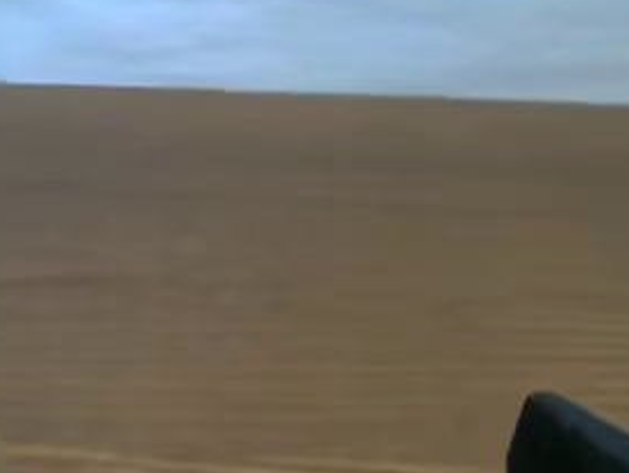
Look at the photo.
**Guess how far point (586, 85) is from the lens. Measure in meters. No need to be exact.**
Roughly 0.67 meters

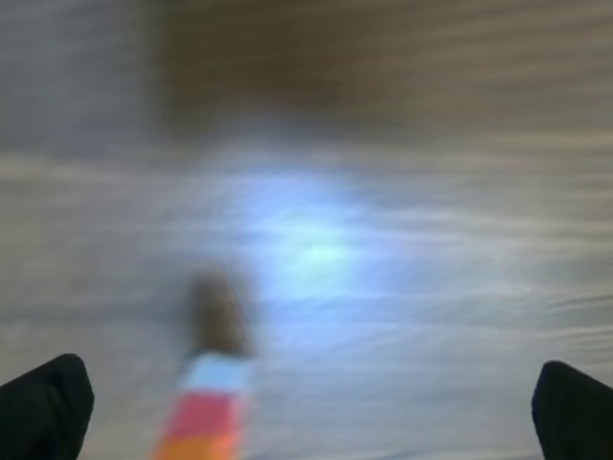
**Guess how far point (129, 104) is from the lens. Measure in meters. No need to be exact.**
Roughly 0.19 meters

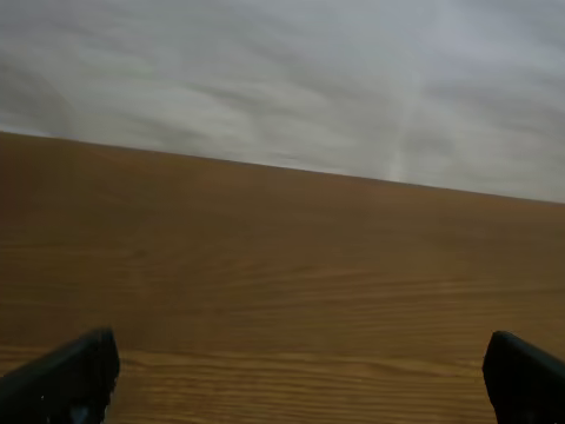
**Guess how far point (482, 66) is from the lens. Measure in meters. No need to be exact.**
Roughly 0.58 meters

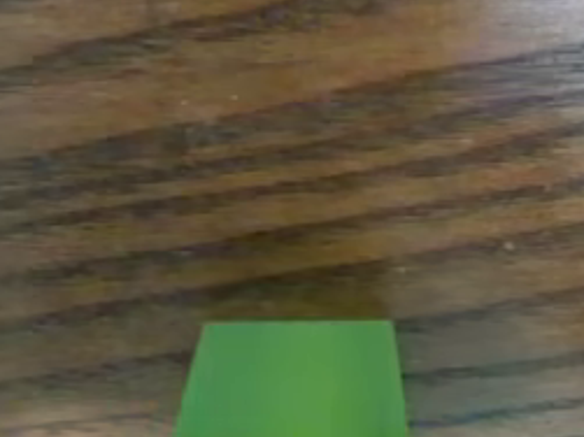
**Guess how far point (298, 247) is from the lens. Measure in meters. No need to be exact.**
Roughly 0.10 meters

